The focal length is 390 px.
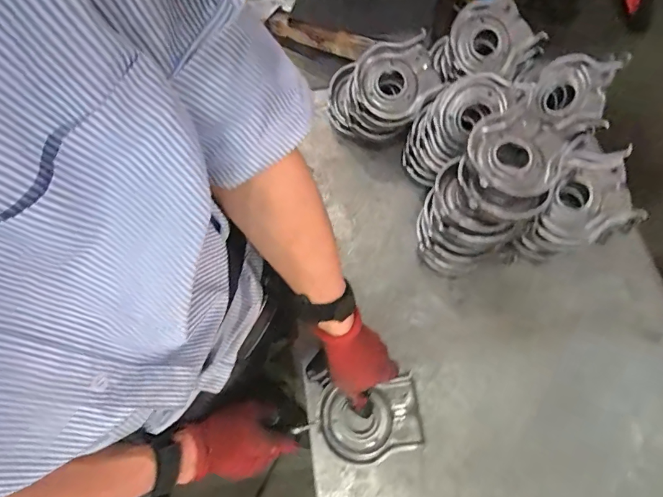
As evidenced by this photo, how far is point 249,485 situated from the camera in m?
1.120

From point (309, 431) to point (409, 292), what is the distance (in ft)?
0.724

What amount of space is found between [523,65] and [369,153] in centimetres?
25.4

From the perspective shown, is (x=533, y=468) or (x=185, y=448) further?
(x=533, y=468)

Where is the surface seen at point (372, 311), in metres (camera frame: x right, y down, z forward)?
(0.056, 0.087, 0.545)

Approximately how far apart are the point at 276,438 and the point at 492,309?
32.3 cm

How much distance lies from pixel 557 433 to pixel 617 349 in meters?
0.137

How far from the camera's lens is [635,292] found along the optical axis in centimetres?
52.7

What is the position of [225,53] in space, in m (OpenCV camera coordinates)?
(-0.066, -0.121, 0.246)

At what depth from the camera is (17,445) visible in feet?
0.826

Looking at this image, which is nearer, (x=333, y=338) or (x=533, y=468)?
(x=333, y=338)

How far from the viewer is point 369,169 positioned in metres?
0.625

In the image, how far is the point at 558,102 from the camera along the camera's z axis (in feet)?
1.820

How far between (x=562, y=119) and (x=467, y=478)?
0.484m

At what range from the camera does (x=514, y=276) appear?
21.24 inches

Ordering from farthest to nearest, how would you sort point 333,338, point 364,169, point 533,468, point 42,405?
1. point 364,169
2. point 533,468
3. point 333,338
4. point 42,405

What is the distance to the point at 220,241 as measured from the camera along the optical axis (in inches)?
13.41

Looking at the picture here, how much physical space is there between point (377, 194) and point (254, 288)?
29.8 centimetres

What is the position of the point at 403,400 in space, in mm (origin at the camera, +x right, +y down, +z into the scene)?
(90, 190, 493)

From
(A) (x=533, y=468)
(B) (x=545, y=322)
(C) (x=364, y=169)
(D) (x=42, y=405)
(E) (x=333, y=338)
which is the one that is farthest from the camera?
(C) (x=364, y=169)

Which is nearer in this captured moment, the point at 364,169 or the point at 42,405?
the point at 42,405

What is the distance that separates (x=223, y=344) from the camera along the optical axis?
1.213ft

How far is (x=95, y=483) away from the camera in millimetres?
348
